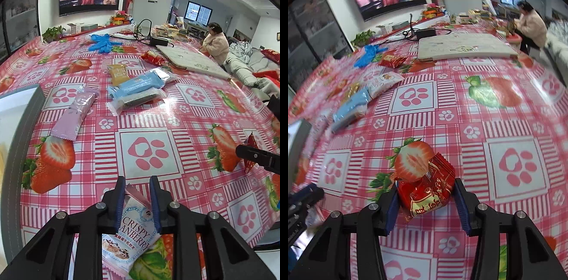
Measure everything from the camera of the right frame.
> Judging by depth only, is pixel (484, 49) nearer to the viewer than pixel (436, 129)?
no
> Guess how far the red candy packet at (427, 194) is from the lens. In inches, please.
3.7
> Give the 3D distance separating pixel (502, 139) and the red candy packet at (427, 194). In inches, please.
4.1
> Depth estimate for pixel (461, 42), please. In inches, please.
10.7
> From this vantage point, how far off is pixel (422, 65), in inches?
9.8
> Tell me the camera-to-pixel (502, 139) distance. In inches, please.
5.3
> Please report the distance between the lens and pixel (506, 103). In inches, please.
6.2
